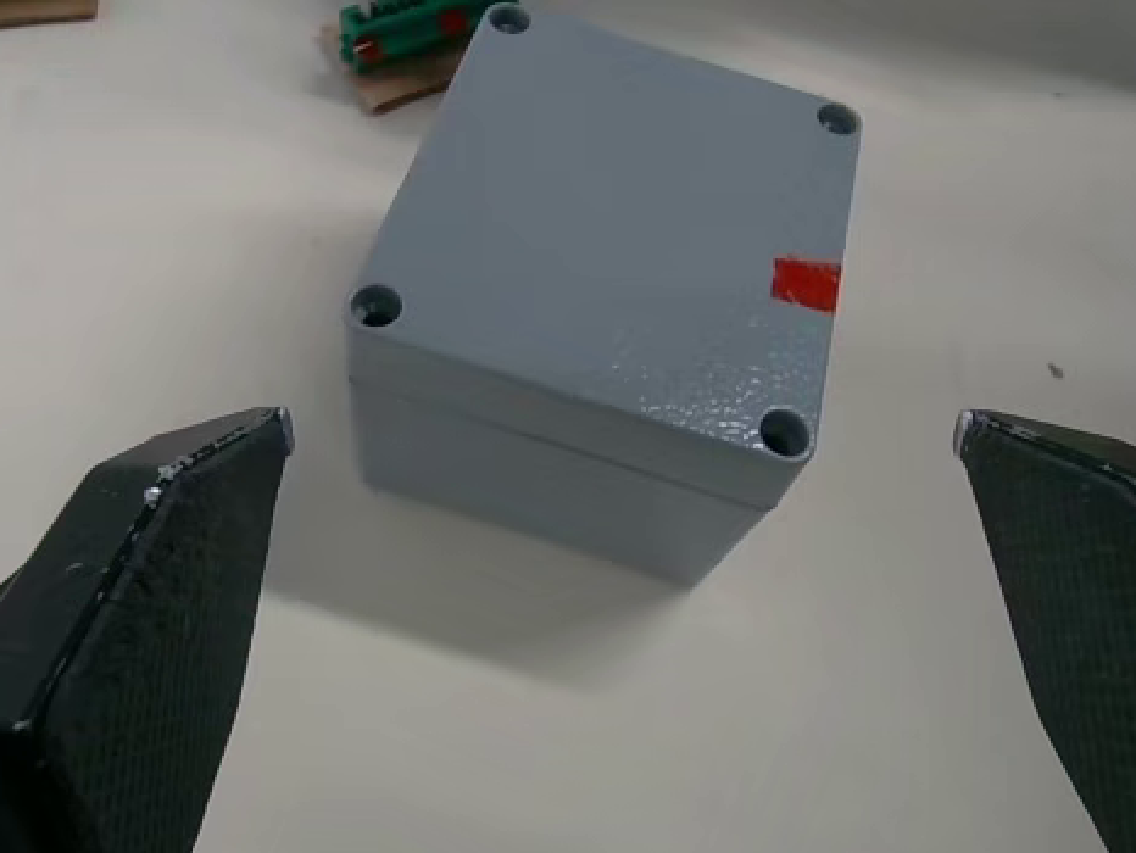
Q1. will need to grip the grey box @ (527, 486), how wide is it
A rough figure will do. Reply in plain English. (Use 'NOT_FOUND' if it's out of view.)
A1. The grey box @ (527, 486) is roughly 3 inches across.

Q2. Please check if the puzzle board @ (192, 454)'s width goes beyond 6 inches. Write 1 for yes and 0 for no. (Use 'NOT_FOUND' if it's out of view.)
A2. NOT_FOUND

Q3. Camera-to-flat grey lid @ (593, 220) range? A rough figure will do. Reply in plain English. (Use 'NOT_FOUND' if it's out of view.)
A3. The flat grey lid @ (593, 220) appears at a camera distance of 6 inches.

